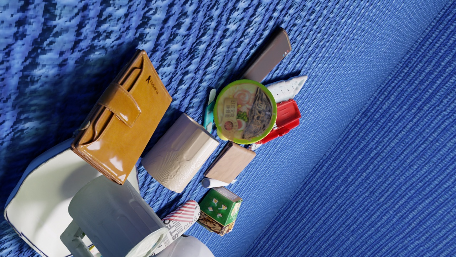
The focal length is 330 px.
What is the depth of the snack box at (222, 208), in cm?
95.9
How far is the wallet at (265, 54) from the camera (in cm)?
62.3
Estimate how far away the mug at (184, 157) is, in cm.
55.3
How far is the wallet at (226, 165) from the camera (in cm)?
83.3
